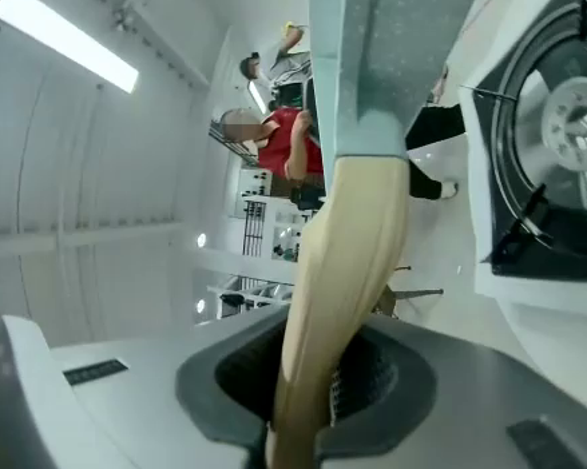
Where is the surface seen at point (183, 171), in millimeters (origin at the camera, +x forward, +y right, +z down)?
(2513, -1497, -813)

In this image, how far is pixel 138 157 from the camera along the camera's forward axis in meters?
1.784

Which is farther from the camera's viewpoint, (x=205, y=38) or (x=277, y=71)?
(x=205, y=38)

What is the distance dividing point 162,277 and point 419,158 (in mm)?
3368

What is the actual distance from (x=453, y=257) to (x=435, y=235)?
0.282m

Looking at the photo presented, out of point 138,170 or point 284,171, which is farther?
point 138,170

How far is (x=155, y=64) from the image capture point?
5.040 feet

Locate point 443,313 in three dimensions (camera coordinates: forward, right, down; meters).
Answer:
(1.082, 0.944, 0.538)

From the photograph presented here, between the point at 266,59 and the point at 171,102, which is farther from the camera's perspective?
the point at 171,102

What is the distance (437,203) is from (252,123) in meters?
1.458

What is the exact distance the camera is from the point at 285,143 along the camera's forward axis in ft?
3.390

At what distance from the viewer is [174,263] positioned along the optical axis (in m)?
2.688

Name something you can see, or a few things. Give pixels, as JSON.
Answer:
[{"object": "handle", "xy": [340, 270]}]

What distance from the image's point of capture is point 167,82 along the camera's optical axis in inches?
71.07

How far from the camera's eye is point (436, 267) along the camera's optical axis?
1263mm

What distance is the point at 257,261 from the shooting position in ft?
8.492

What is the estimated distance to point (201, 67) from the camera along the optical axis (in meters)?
2.225

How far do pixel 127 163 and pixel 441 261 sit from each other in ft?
9.437
